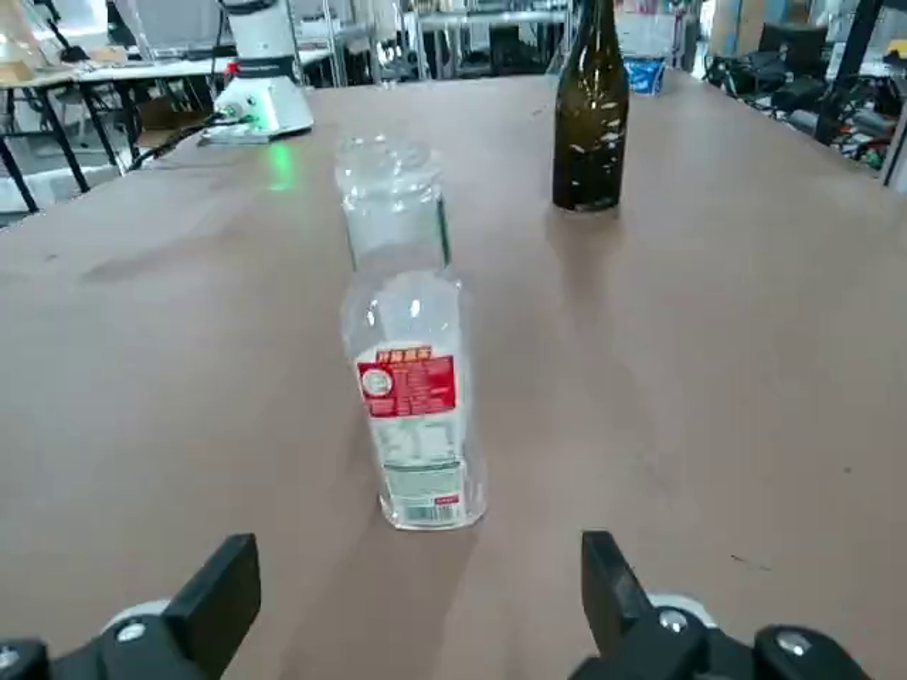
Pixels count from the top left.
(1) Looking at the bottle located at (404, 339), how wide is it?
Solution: 49mm
